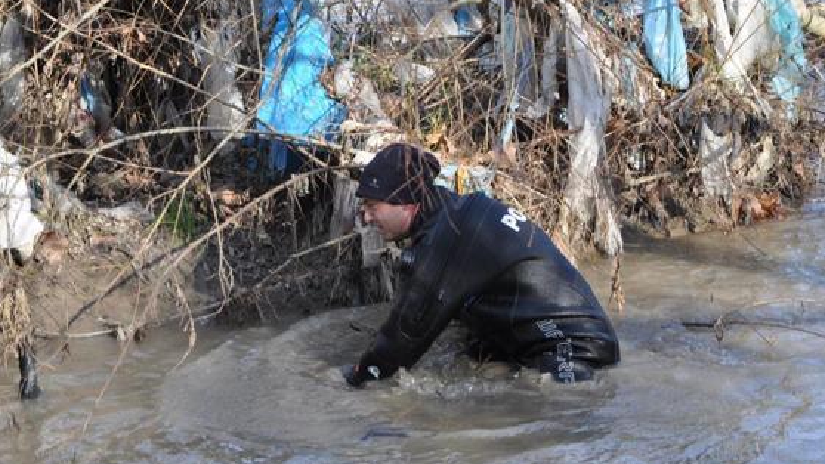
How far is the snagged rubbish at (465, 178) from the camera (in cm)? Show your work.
Opposite edges: (437, 177), (492, 181)
Real span ≈ 29.9 cm
Span in the image = √((492 - 437)² + (181 - 177)²) = 55 px
Focal length ≈ 1310 px
Distance from the camera = focal length · real span / span in the image = 1310 · 29.9 / 55 = 712.2 cm
